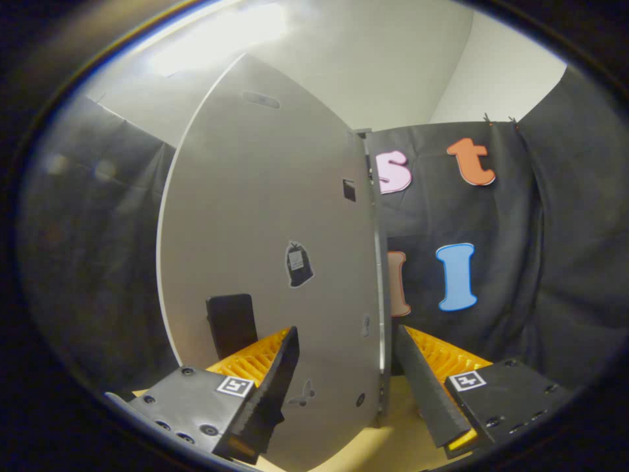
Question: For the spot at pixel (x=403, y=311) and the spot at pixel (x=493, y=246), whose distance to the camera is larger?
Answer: The spot at pixel (x=403, y=311)

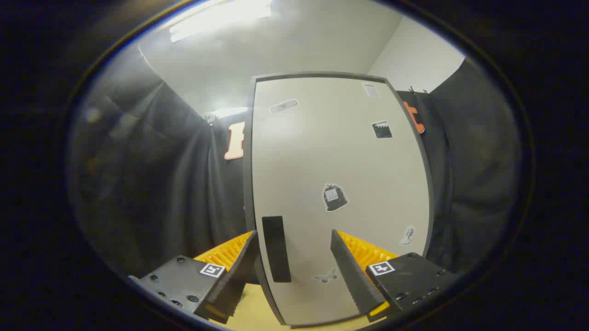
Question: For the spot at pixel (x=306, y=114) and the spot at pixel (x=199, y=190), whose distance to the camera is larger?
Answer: The spot at pixel (x=199, y=190)

